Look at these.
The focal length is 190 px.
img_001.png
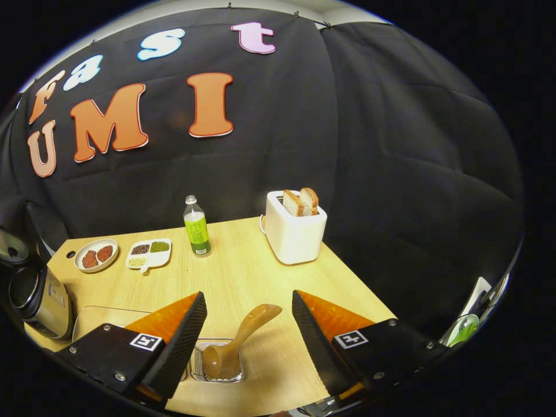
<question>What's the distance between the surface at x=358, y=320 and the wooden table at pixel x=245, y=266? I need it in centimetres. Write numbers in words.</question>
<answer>forty-four centimetres</answer>
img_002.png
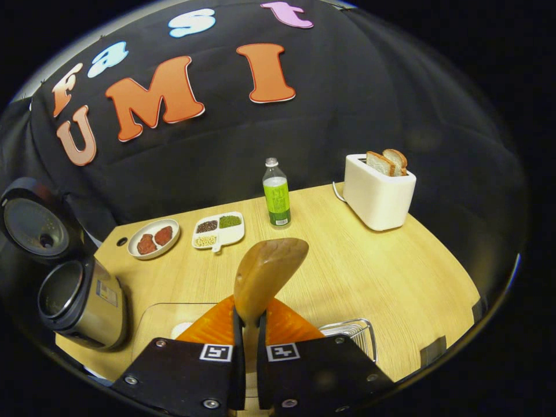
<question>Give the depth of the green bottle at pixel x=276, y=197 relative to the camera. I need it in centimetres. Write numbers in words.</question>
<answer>forty-six centimetres</answer>
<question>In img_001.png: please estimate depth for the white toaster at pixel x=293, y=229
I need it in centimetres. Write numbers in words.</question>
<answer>forty-five centimetres</answer>
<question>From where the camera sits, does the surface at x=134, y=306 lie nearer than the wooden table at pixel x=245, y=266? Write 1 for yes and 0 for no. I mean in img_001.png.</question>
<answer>1</answer>
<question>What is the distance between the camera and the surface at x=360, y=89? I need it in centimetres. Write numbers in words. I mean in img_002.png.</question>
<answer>fifty-four centimetres</answer>
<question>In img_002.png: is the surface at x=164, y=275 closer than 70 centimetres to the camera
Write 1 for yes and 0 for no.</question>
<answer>1</answer>
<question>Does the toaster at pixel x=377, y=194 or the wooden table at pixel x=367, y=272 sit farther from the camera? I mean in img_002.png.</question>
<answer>the toaster</answer>
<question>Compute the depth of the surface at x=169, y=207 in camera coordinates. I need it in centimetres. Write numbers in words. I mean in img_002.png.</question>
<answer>seventy centimetres</answer>
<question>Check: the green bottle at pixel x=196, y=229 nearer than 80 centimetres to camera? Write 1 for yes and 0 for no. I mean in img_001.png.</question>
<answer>1</answer>
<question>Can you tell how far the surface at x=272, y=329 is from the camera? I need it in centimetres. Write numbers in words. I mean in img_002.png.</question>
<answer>nine centimetres</answer>
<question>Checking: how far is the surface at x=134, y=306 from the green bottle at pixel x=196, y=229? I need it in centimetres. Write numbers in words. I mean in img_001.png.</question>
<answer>thirty centimetres</answer>
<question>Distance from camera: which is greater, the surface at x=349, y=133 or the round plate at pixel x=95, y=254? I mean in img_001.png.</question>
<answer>the surface at x=349, y=133</answer>
